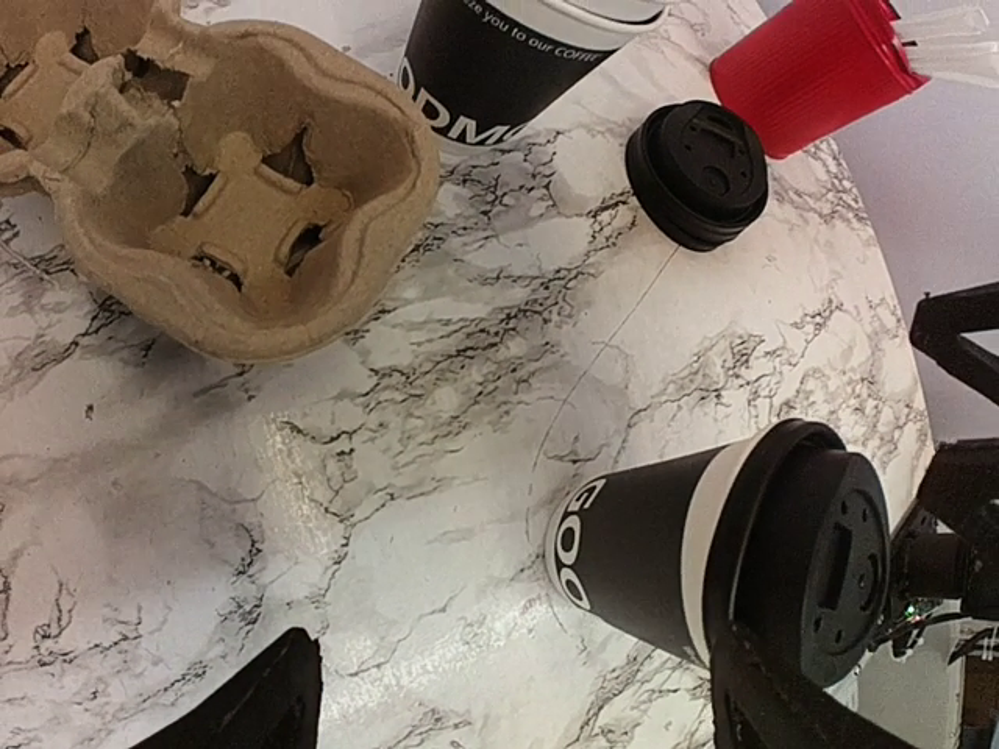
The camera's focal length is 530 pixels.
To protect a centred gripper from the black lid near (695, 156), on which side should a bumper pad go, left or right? right
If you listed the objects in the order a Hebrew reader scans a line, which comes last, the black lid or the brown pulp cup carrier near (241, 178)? the brown pulp cup carrier
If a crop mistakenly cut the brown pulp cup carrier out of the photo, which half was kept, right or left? right
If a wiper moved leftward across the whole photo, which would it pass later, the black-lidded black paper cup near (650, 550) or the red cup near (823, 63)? the black-lidded black paper cup
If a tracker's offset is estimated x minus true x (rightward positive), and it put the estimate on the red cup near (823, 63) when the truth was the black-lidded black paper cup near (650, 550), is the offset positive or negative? positive
